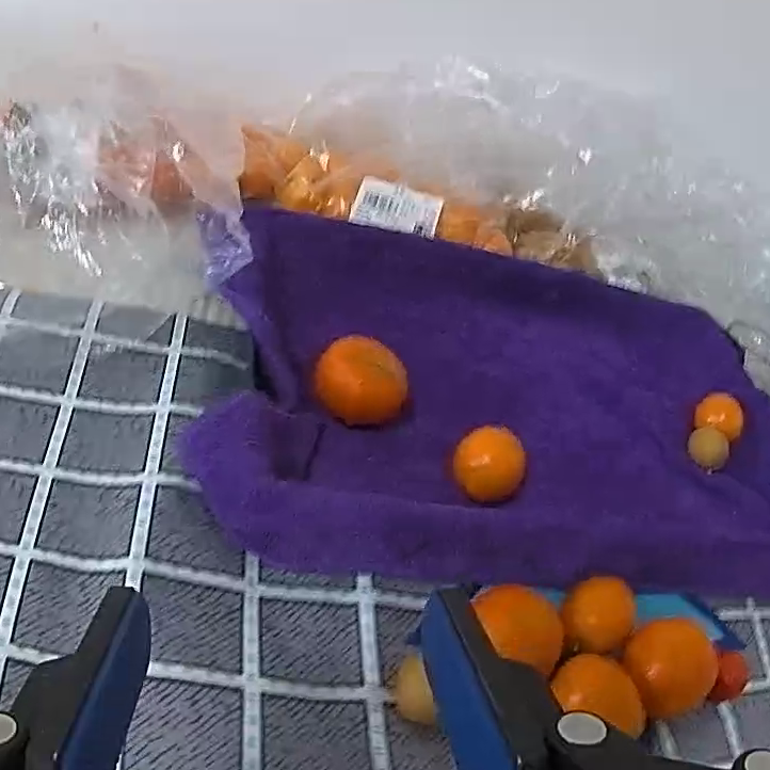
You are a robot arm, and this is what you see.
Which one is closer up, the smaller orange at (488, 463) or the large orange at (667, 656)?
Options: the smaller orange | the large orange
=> the large orange
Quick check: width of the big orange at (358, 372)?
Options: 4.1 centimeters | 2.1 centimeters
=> 4.1 centimeters
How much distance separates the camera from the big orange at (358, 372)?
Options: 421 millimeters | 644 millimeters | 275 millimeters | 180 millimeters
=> 275 millimeters
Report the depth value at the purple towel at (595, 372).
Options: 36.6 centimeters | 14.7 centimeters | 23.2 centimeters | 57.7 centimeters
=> 36.6 centimeters
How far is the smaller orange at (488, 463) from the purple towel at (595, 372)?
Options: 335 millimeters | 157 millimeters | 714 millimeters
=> 157 millimeters
